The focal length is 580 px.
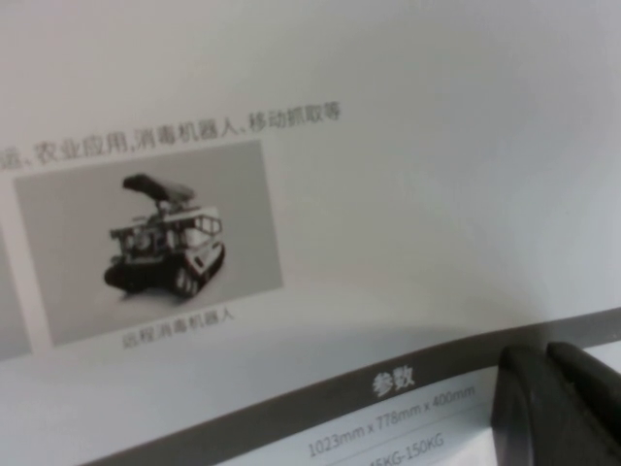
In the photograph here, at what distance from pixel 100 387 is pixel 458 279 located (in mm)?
65

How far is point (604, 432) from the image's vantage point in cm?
8.0

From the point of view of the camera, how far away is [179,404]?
96 mm

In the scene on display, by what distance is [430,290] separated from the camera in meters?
0.108

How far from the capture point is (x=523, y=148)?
4.37 inches

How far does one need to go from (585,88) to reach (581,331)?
48 mm

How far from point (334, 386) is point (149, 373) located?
0.032m

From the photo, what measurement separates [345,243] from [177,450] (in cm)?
4.4

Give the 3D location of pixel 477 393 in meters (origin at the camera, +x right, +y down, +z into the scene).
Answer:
(0.033, 0.030, 0.114)

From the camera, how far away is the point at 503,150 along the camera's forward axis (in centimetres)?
10.9

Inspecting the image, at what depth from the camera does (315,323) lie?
3.99 inches

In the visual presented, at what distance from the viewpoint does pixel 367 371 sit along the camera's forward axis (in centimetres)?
10.6

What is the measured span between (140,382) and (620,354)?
0.317 ft

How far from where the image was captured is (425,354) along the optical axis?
4.29 inches

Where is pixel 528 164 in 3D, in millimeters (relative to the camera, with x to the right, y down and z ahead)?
(42, -14, 112)

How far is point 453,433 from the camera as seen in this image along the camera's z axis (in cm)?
11.3

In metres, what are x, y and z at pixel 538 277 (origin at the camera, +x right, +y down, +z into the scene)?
(0.045, 0.007, 0.115)
